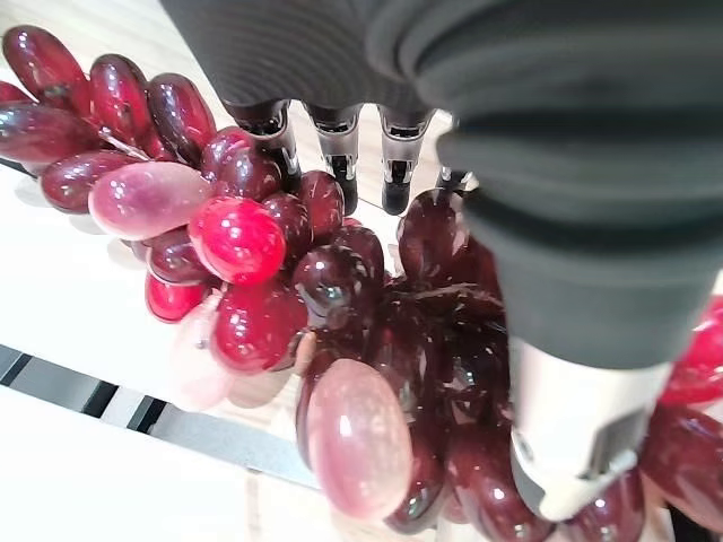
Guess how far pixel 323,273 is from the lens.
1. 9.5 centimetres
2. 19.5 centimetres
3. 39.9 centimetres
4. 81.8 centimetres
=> 1
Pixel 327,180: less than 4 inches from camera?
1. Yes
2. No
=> 2
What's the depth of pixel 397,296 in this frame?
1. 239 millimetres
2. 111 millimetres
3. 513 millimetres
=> 2
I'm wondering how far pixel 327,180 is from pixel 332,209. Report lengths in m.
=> 0.013 metres
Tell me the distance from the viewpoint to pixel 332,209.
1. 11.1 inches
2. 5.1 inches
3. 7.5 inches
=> 2
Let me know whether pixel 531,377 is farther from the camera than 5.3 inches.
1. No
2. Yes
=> 1
